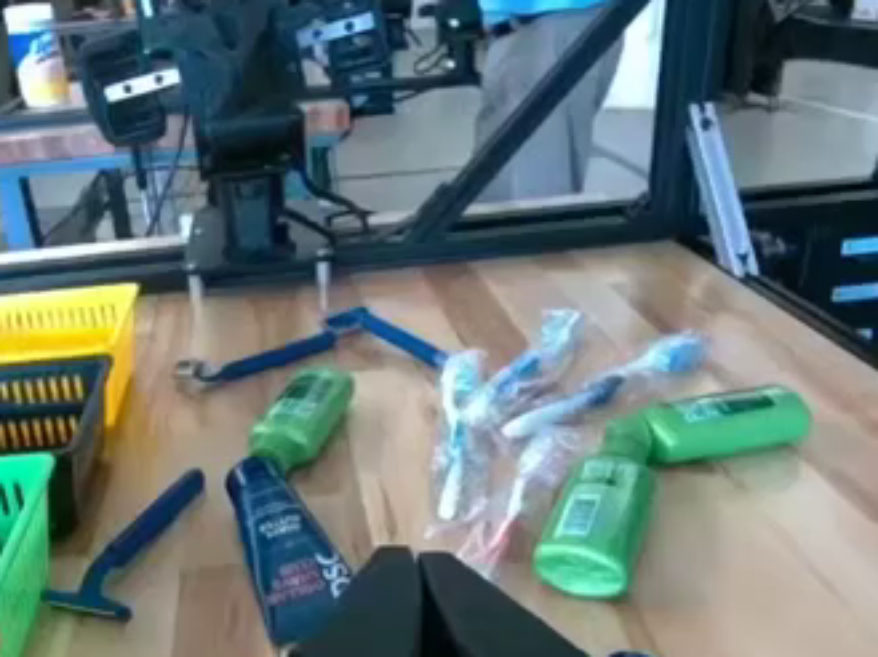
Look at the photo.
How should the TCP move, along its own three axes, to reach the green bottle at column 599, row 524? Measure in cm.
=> Right by 9.8 cm, down by 9.3 cm and forward by 22.9 cm
